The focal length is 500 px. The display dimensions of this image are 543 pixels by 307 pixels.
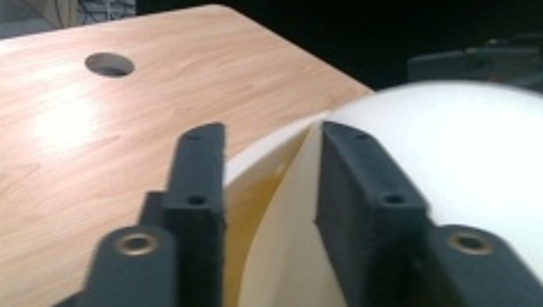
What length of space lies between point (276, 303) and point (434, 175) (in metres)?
0.060

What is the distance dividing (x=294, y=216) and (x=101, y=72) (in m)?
0.381

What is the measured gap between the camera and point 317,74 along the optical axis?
0.594 meters

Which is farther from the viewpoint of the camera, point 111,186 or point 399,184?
point 111,186

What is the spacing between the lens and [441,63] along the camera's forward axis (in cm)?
38.7

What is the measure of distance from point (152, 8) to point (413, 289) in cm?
154.8

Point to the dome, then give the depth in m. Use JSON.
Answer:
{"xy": [514, 195], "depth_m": 0.098}

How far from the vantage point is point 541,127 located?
0.116 m

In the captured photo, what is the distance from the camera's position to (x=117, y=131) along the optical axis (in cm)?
40.6

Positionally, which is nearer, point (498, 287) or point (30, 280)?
point (498, 287)

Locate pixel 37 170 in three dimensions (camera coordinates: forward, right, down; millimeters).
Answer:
(346, -170, 13)

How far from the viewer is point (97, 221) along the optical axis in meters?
0.327

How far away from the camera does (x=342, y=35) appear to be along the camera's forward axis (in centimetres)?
138.8

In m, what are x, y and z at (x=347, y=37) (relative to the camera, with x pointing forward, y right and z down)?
(1.383, 0.204, -0.318)

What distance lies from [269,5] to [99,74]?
114.1 centimetres

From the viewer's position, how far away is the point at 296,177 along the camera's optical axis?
15.2cm

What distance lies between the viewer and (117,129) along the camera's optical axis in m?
0.408
